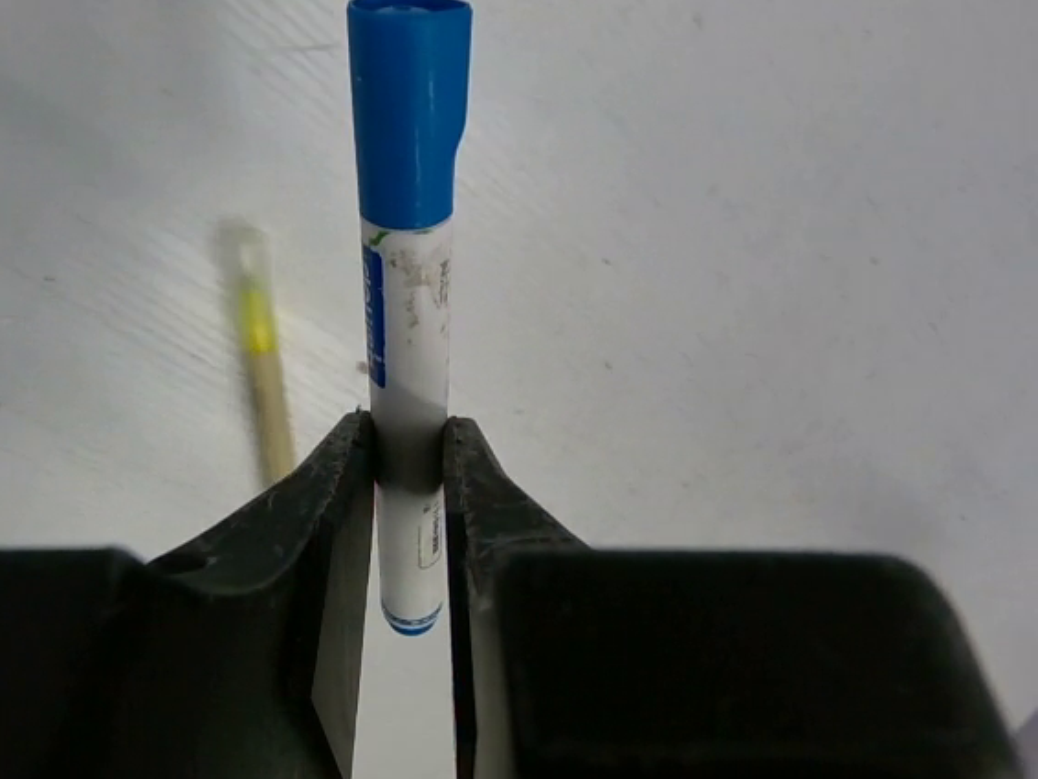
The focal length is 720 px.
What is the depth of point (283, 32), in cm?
20.2
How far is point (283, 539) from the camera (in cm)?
8.4
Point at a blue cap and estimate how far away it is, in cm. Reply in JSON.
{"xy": [408, 37], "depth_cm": 9.4}
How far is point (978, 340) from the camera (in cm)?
39.7
